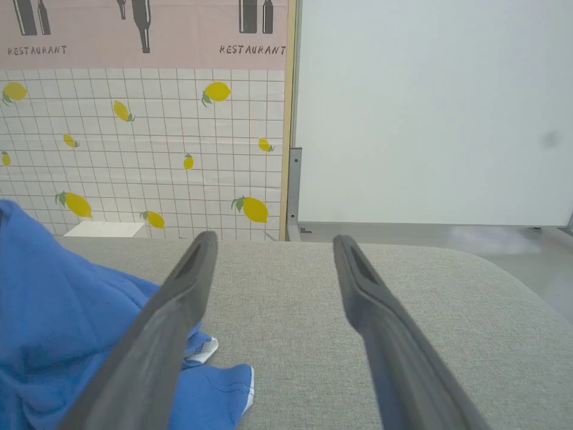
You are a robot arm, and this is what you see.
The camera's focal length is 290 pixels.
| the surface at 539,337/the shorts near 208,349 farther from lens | surface at 539,337 |
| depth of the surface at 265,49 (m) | 0.761 |
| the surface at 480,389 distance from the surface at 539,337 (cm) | 11.9 |
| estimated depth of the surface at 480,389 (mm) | 243 |
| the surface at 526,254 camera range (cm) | 112.6 |
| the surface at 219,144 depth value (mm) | 854 |
